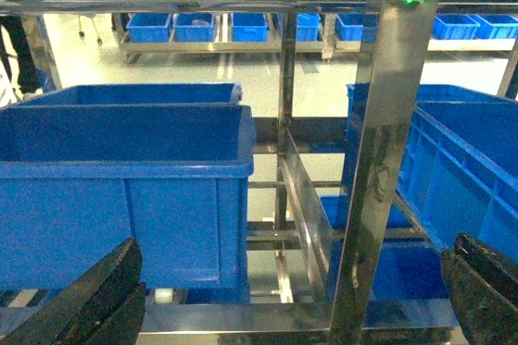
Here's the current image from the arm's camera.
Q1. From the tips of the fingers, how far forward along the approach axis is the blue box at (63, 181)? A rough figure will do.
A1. ~0.26 m.

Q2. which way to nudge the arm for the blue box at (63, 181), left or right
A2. Left.

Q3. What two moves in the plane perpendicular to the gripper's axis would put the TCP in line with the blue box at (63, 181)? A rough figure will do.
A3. 0.23 m to the left, 0.16 m down.

